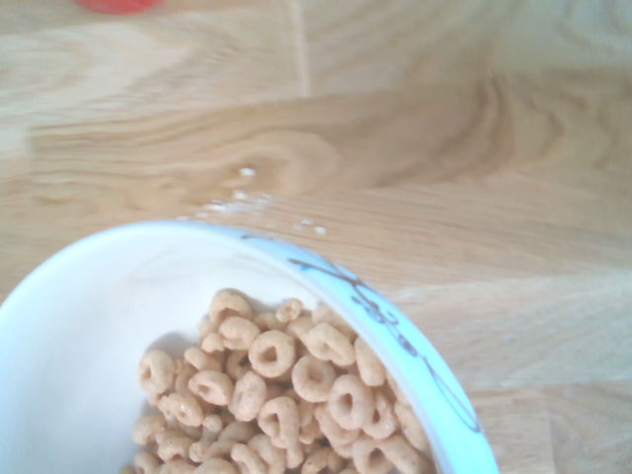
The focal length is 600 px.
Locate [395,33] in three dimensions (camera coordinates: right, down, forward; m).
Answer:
(0.039, -0.100, 0.302)

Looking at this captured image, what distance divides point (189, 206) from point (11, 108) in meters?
0.109

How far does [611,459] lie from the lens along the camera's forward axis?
0.921 feet

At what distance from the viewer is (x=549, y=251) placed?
0.948 feet

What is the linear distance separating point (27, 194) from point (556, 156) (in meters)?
0.266

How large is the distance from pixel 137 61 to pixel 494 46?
18.1cm

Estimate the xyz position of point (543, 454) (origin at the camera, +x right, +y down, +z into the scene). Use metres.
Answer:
(0.106, 0.104, 0.283)

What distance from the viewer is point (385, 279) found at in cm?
29.4

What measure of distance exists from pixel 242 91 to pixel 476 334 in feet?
0.550

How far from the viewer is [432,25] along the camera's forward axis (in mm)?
301

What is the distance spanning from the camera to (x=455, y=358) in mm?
288

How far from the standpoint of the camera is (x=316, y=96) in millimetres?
303

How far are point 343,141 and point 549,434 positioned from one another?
171 millimetres

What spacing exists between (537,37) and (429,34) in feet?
0.173

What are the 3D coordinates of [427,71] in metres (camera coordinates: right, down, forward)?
(0.055, -0.080, 0.300)

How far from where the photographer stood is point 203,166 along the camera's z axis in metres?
0.305

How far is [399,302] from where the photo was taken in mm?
292

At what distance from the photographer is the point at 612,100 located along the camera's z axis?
292mm
